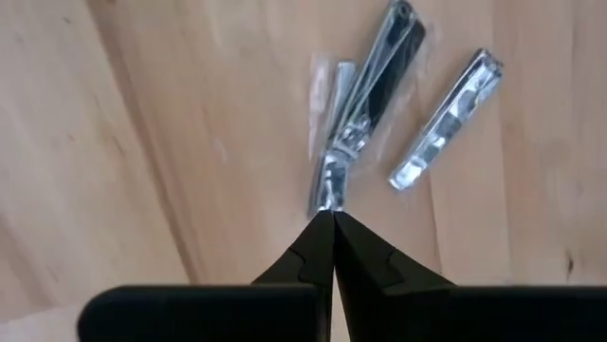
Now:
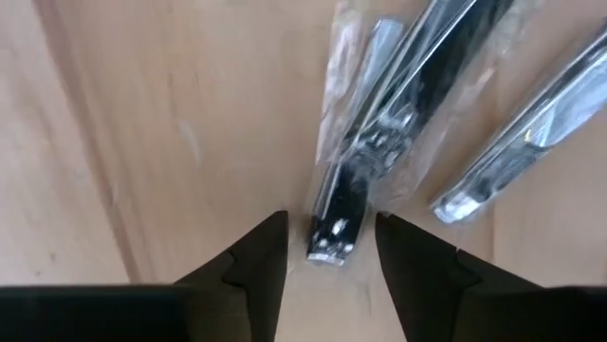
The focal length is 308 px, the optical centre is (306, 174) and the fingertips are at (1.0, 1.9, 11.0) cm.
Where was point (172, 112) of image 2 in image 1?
[207, 131]
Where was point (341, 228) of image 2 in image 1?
[332, 200]
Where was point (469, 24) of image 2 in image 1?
[395, 61]
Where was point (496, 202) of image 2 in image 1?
[430, 173]
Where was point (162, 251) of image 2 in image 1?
[205, 236]
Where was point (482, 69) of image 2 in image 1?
[408, 86]
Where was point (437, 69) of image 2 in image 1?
[379, 91]
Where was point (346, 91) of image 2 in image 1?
[325, 109]
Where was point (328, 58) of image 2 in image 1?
[310, 88]
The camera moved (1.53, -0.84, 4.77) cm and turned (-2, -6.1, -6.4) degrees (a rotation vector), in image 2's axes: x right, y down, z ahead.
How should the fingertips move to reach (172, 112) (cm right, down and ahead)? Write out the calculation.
In image 1: (207, 131)
Lens distortion: small
Corrected for the turn = (207, 131) rotated by (2, 6.1, 6.4) degrees = (247, 113)
Shift in x = 247 - 172 = 75 px
Pixels from centre = 247 - 306 = -59 px
Depth = (focal length · move right - pixels from centre · move ahead) / shift = (308 · 1.53 - (-59) · 4.77) / 75 = (471.24 - (-281.43)) / 75 = 752.67 / 75 = 10.0 cm
Right of the camera = (x - centre x) · depth / focal length = (172 - 306) · 10.0 / 308 = -4.4 cm
Down from the camera = (y - centre y) · depth / focal length = (112 - 174) · 10.0 / 308 = -2.0 cm
Offset = (right, down, depth) - fingertips = (-4.4, -2.0, 10.0) - (1.0, 1.9, 11.0) = (-5.4, -3.9, -1.0) cm
Would the fingertips close on that exact spot? no
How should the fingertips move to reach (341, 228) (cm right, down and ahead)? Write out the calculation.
In image 1: (332, 200)
Lens distortion: small
Corrected for the turn = (332, 200) rotated by (2, 6.1, 6.4) degrees = (363, 194)
Shift in y = 194 - 228 = -34 px
Pixels from centre = 194 - 174 = 20 px
Depth = (focal length · move down - pixels from centre · move ahead) / shift = (308 · (-0.84) - 20 · 4.77) / (-34) = (-258.72 - 95.4) / (-34) = -354.12 / (-34) = 10.4 cm
Right of the camera = (x - centre x) · depth / focal length = (341 - 306) · 10.4 / 308 = 1.2 cm
Down from the camera = (y - centre y) · depth / focal length = (228 - 174) · 10.4 / 308 = 1.8 cm
Offset = (right, down, depth) - fingertips = (1.2, 1.8, 10.4) - (1.0, 1.9, 11.0) = (0.2, -0.1, -0.6) cm
Would the fingertips close on that exact spot? yes
